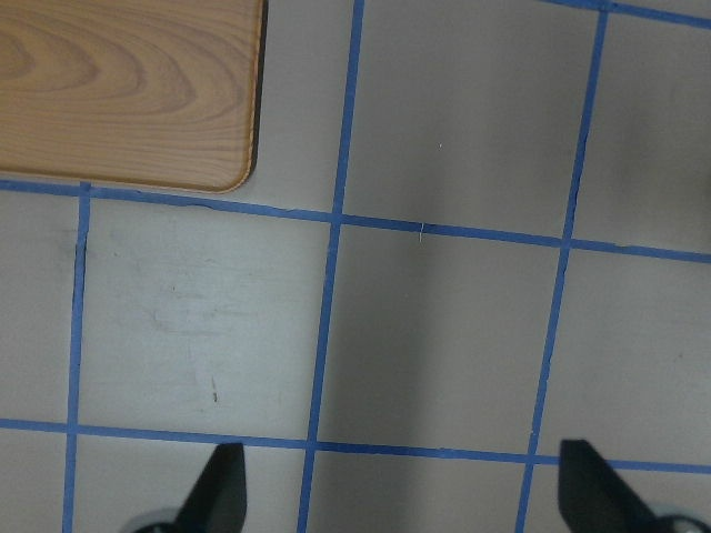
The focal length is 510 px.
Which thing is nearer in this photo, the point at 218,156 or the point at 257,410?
the point at 218,156

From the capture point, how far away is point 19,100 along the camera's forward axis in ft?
1.555

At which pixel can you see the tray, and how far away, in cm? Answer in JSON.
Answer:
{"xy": [122, 89], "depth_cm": 48.1}

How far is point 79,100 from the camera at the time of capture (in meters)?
0.479

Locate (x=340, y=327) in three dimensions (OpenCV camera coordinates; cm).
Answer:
(-2.0, 6.3, 52.8)

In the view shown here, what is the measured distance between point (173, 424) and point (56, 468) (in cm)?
12.6

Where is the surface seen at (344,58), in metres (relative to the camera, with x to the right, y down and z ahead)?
(-0.015, -0.201, 0.497)

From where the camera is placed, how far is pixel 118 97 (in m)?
0.482

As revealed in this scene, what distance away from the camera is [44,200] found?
19.24 inches

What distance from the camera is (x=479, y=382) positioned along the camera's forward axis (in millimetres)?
547

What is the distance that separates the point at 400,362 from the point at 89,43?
1.407 ft

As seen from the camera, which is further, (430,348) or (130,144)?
(430,348)

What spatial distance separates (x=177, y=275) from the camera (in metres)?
0.508

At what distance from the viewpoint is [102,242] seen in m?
0.498

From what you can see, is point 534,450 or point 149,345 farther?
point 534,450

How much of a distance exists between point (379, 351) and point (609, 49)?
385 millimetres

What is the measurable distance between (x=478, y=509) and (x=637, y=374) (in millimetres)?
228

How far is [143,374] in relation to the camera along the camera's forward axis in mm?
517
